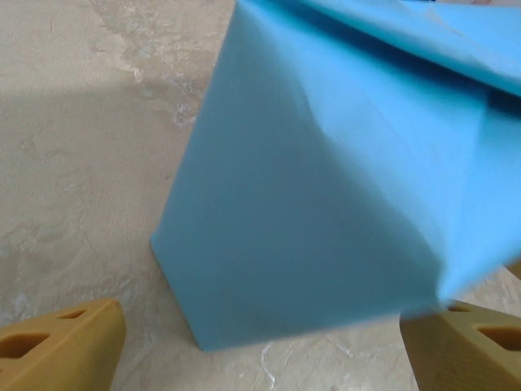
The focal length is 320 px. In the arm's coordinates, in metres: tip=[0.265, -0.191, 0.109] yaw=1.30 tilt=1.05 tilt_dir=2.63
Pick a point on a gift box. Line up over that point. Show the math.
Gift box: at (346, 191)
Where the gripper would land: (259, 309)
Offset right in the picture ≈ -0.005 m, after correcting for the viewing angle (in raw pixels, the point is right of the landing spot)
Offset up in the picture ≈ 0.010 m
Picture right, in the arm's axes = (cos(yaw), sin(yaw)) = (cos(1.30), sin(1.30)) = (0.267, 0.964)
Picture up, in the arm's axes = (-sin(yaw), cos(yaw)) = (-0.964, 0.267)
Move = offset right * picture right + offset up * picture up = -0.005 * (0.267, 0.964) + 0.010 * (-0.964, 0.267) = (-0.011, -0.002) m
Goal = tip + move = (0.265, -0.191) + (-0.011, -0.002) = (0.254, -0.193) m
Distance to move = sqrt((-0.011)^2 + (-0.002)^2) = 0.011 m
Lined up to begin with (within 0.02 m)? 0.011 < 0.02, so yes
